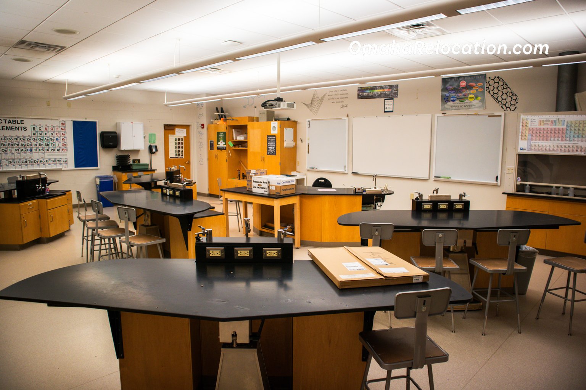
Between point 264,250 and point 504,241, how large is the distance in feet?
7.49

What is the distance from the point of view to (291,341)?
2.51m

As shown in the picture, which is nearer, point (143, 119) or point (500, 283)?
point (500, 283)

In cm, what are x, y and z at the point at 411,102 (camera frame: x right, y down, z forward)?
(237, -185, 736)

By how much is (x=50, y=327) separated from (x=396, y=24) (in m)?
4.12

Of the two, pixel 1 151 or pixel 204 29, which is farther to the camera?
pixel 1 151

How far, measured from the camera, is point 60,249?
5945 millimetres

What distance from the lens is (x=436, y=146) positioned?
7.09 m

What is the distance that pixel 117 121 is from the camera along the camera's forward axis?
987 centimetres

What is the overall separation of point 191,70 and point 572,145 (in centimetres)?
559

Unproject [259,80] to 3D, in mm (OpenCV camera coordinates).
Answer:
(-748, -2573, 8219)

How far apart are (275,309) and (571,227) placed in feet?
17.8

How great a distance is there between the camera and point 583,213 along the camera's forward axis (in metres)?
5.22

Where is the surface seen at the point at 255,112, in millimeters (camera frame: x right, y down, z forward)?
(-1107, -2414, 10695)

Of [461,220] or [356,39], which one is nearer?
[461,220]

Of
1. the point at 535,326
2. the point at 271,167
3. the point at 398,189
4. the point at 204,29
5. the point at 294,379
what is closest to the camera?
the point at 294,379

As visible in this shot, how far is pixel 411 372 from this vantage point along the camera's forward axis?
9.25 feet

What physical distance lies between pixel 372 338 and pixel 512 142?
5.55 metres

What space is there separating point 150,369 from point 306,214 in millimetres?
4010

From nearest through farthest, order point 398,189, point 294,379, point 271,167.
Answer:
1. point 294,379
2. point 398,189
3. point 271,167

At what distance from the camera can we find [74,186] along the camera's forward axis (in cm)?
929

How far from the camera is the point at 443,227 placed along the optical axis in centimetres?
364

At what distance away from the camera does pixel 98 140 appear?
31.4 feet
